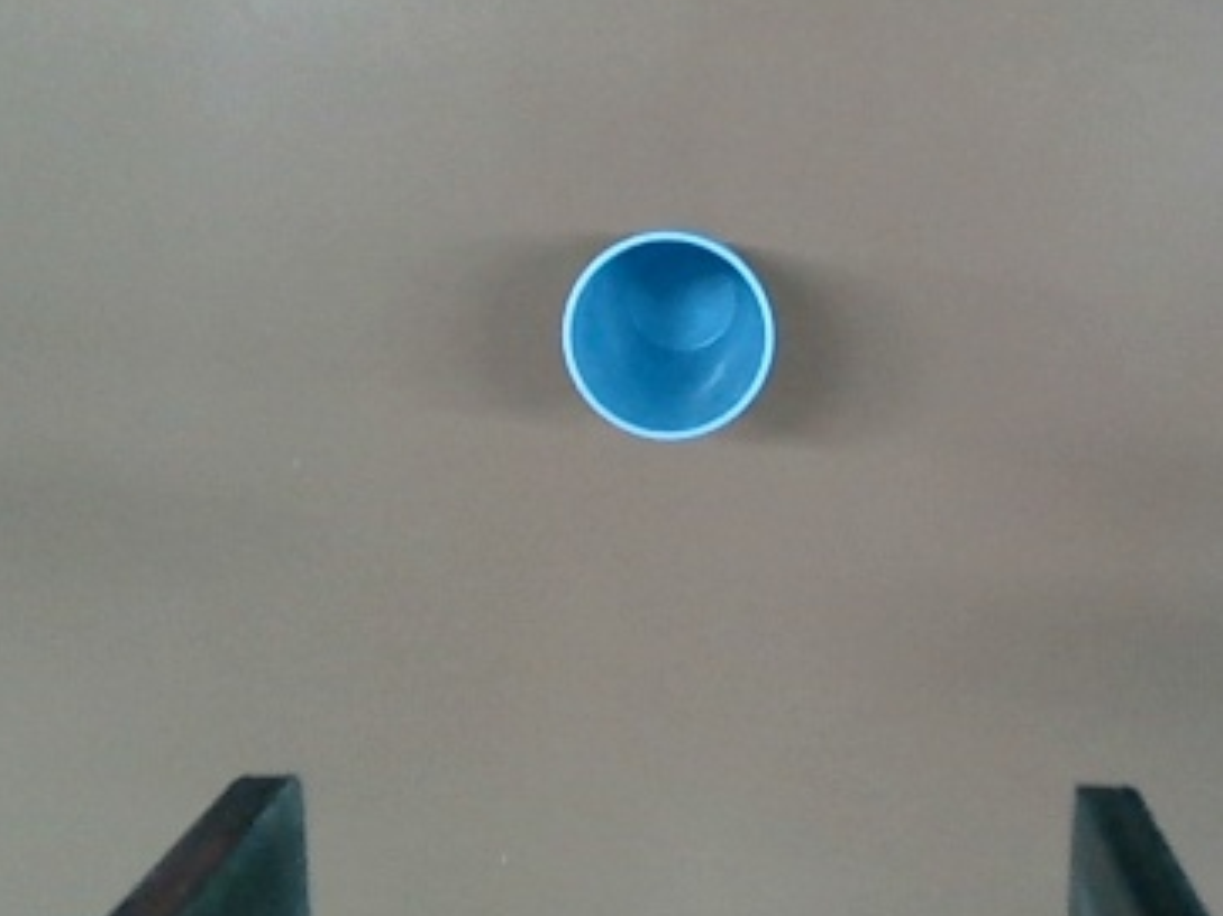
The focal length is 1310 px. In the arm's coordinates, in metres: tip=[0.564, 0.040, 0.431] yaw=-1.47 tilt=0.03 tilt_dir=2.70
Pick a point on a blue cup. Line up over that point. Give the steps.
Blue cup: at (668, 335)
Going straight down, the gripper lands at: (764, 371)
Offset right in the picture ≈ -0.045 m
Offset up in the picture ≈ 0.001 m
Picture right, in the arm's axes = (cos(yaw), sin(yaw)) = (cos(-1.47), sin(-1.47)) = (0.101, -0.995)
Picture up, in the arm's axes = (-sin(yaw), cos(yaw)) = (0.995, 0.101)
Move = offset right × picture right + offset up × picture up = -0.045 × (0.101, -0.995) + 0.001 × (0.995, 0.101) = (-0.004, 0.045) m
New position = tip + move = (0.564, 0.040) + (-0.004, 0.045) = (0.560, 0.085) m
Distance to move = √((-0.004)² + 0.045²) = 0.045 m
Lined up already (within 0.02 m)? 0.045 ≥ 0.02, so no
